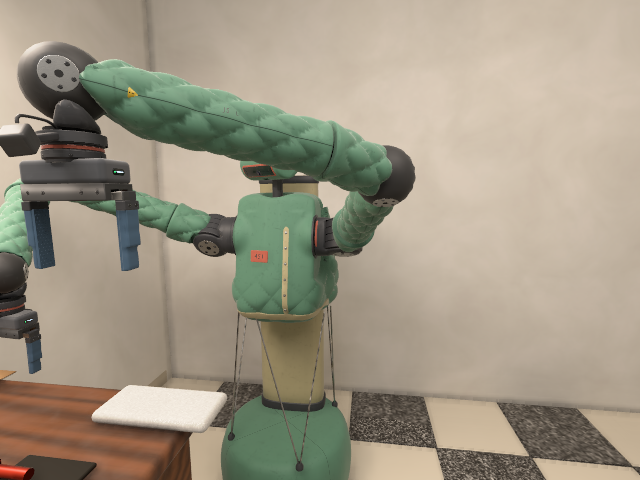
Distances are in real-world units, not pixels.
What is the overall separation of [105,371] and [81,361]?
0.549ft

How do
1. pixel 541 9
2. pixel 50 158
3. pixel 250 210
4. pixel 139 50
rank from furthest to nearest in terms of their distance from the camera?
pixel 139 50 → pixel 541 9 → pixel 250 210 → pixel 50 158

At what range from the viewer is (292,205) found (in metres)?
1.16

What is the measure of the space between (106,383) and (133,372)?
0.616ft

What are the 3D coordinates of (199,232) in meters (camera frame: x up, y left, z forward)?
(0.026, 0.425, 1.176)

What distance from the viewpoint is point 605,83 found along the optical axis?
5.208ft

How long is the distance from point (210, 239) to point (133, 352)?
105.6 cm

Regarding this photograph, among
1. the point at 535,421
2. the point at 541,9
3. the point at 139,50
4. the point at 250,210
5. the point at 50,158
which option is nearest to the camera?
the point at 50,158

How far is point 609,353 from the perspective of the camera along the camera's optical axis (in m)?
1.74

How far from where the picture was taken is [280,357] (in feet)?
4.70

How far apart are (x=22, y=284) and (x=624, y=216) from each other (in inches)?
92.73

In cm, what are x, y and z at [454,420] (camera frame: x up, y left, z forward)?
(-92.6, -69.0, 171.0)

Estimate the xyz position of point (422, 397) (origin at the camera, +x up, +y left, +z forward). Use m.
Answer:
(-0.907, -0.590, 1.920)

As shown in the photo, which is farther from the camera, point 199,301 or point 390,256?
point 199,301

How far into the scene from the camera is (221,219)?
1225mm

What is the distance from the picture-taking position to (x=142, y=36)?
1.83 m

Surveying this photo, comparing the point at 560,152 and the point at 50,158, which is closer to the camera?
the point at 50,158

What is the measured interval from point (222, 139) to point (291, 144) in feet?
0.31

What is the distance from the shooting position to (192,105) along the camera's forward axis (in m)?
0.42

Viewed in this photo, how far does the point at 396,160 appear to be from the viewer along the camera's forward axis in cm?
59.9

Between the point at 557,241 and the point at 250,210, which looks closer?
the point at 250,210

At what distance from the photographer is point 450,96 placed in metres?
1.69

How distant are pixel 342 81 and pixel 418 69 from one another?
0.39 m
